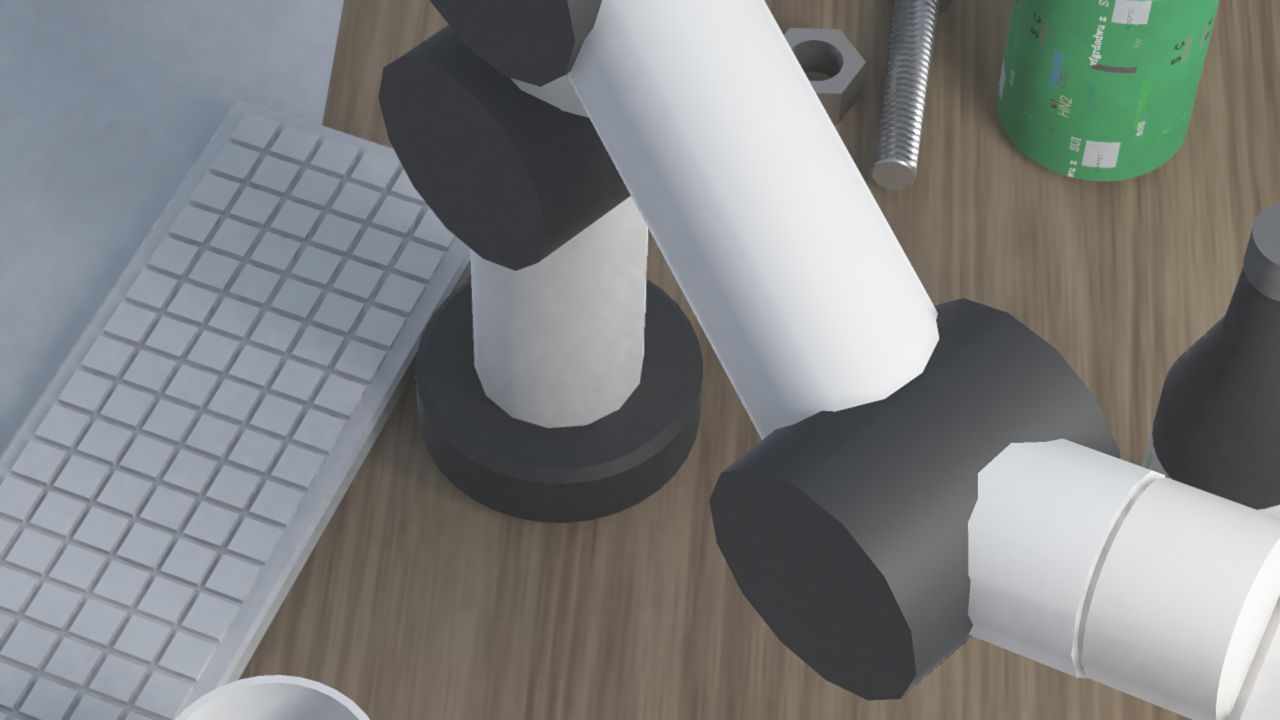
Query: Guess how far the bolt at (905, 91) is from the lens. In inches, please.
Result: Around 51.6 inches.
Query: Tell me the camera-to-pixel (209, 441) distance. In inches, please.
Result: Around 47.2 inches.
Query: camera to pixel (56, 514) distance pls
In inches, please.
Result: Around 46.3 inches.
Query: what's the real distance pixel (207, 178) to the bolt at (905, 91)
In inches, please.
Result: Around 11.9 inches.
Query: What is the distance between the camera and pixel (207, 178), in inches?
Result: Around 50.5 inches.
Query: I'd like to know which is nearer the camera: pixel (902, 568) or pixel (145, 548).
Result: Pixel (902, 568).
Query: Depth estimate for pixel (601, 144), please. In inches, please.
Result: Around 41.0 inches.
